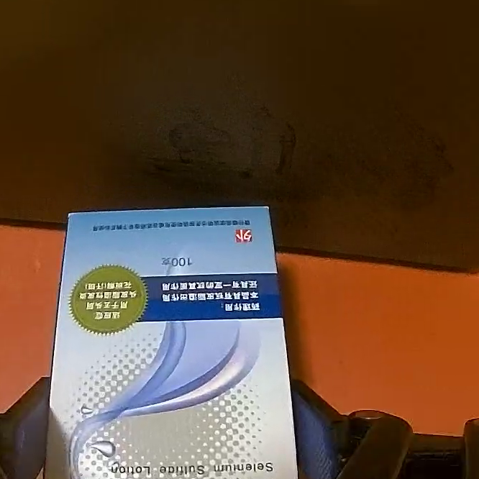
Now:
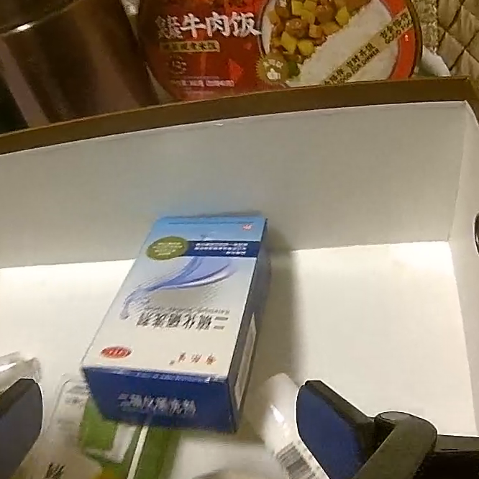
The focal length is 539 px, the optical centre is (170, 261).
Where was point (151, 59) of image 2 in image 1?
out of view
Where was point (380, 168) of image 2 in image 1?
out of view
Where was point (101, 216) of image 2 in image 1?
out of view
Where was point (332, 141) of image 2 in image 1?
out of view
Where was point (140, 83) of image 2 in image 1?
out of view
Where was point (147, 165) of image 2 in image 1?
out of view
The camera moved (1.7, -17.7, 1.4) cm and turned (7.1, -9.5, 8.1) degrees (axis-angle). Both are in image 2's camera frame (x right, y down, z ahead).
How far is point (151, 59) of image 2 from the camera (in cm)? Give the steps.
Match in image 1: out of view, so can't triangulate
Estimated depth ~ 40.4 cm
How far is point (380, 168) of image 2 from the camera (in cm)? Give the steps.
Match in image 1: out of view, so can't triangulate
Estimated depth ~ 25.2 cm
